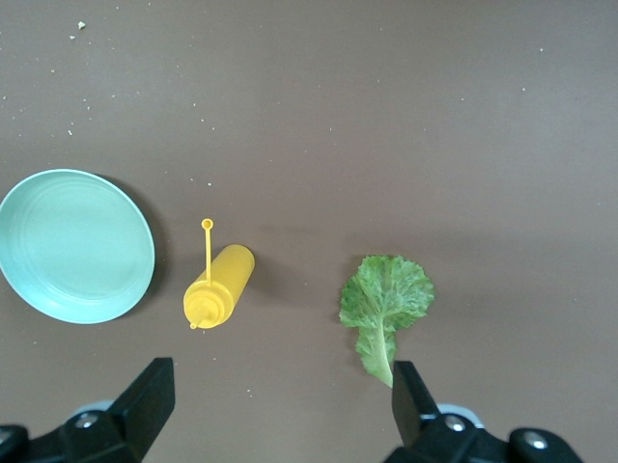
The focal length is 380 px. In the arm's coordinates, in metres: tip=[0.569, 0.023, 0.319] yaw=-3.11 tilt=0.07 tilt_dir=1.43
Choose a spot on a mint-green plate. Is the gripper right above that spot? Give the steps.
Mint-green plate: pixel (78, 246)
Going straight down, the gripper lands at: (303, 232)
Gap right in the picture ≈ -0.293 m
Gap up in the picture ≈ -0.015 m
Picture right, in the arm's axes = (cos(yaw), sin(yaw)) = (cos(-3.11), sin(-3.11)) = (-1.000, -0.032)
Picture up, in the arm's axes = (-sin(yaw), cos(yaw)) = (0.032, -1.000)
Move = gap right × picture right + gap up × picture up = -0.293 × (-1.000, -0.032) + (-0.015) × (0.032, -1.000) = (0.293, 0.024) m
Target = tip + move = (0.569, 0.023) + (0.293, 0.024) = (0.862, 0.047) m
Distance to move = √(0.293² + 0.024²) = 0.294 m
Lined up (within 0.02 m)? 0.294 ≥ 0.02, so no
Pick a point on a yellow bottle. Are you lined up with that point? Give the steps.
Yellow bottle: pixel (210, 298)
Going straight down, the gripper lands at: (303, 232)
Gap right in the picture ≈ -0.082 m
Gap up in the picture ≈ -0.032 m
Picture right, in the arm's axes = (cos(yaw), sin(yaw)) = (cos(-3.11), sin(-3.11)) = (-1.000, -0.032)
Picture up, in the arm's axes = (-sin(yaw), cos(yaw)) = (0.032, -1.000)
Move = gap right × picture right + gap up × picture up = -0.082 × (-1.000, -0.032) + (-0.032) × (0.032, -1.000) = (0.081, 0.035) m
Target = tip + move = (0.569, 0.023) + (0.081, 0.035) = (0.650, 0.058) m
Distance to move = √(0.081² + 0.035²) = 0.088 m
Lined up (within 0.02 m)? 0.088 ≥ 0.02, so no
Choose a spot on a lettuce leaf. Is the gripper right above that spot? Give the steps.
Lettuce leaf: pixel (387, 296)
Going straight down, the gripper lands at: (303, 232)
Gap right in the picture ≈ 0.105 m
Gap up in the picture ≈ -0.081 m
Picture right, in the arm's axes = (cos(yaw), sin(yaw)) = (cos(-3.11), sin(-3.11)) = (-1.000, -0.032)
Picture up, in the arm's axes = (-sin(yaw), cos(yaw)) = (0.032, -1.000)
Move = gap right × picture right + gap up × picture up = 0.105 × (-1.000, -0.032) + (-0.081) × (0.032, -1.000) = (-0.108, 0.078) m
Target = tip + move = (0.569, 0.023) + (-0.108, 0.078) = (0.461, 0.101) m
Distance to move = √((-0.108)² + 0.078²) = 0.133 m
Lined up (within 0.02 m)? 0.133 ≥ 0.02, so no
